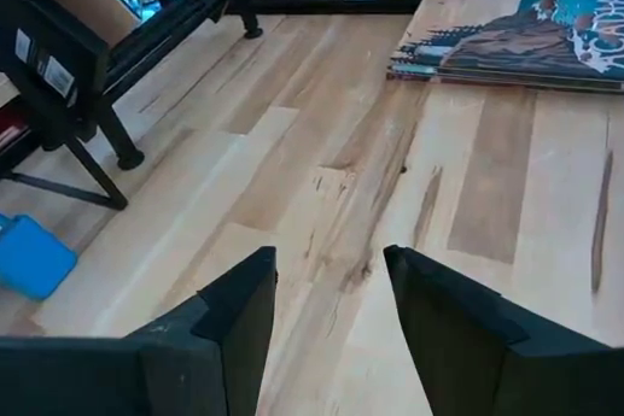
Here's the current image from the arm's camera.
How far should I advance the hand so its fingertips are level with the book seen at (557, 37) in m? 0.311 m
How far do I shift left or right to line up with the book seen at (557, 37) in m? right: 0.244 m
Identify whether the end effector should move up or down in the wrist image to point at the book seen at (557, 37). up
